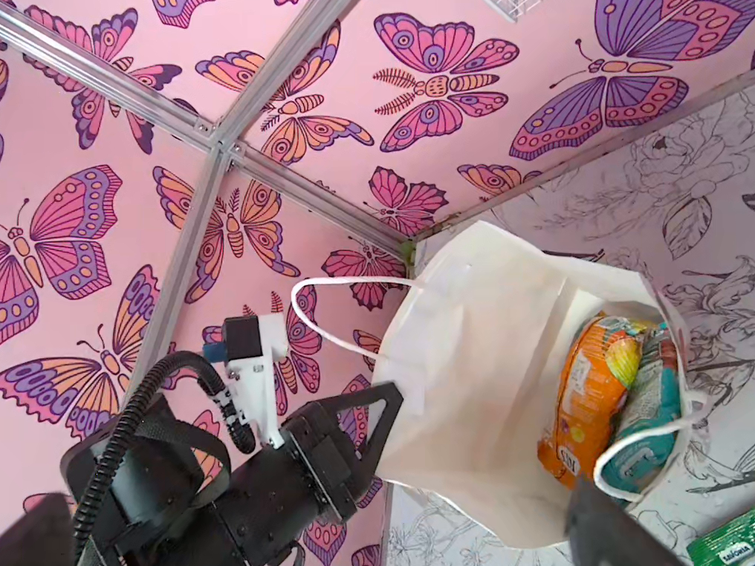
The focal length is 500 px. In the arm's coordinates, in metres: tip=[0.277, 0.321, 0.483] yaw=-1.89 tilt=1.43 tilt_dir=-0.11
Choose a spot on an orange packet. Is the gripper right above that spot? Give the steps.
Orange packet: at (586, 388)
Spot straight below the gripper: right of the image
Gap right in the image: about -0.108 m
Gap up in the image: about 0.209 m
Image right, in the arm's axes = (cos(yaw), sin(yaw)) = (cos(-1.89), sin(-1.89)) = (-0.314, -0.949)
Image up, in the arm's axes = (-sin(yaw), cos(yaw)) = (0.949, -0.314)
Move = gap right * image right + gap up * image up = -0.108 * (-0.314, -0.949) + 0.209 * (0.949, -0.314) = (0.232, 0.037) m
Goal = tip + move = (0.277, 0.321) + (0.232, 0.037) = (0.509, 0.358) m
Length of the move = sqrt(0.232^2 + 0.037^2) = 0.235 m
Lined up (within 0.02 m)? 0.235 >= 0.02, so no
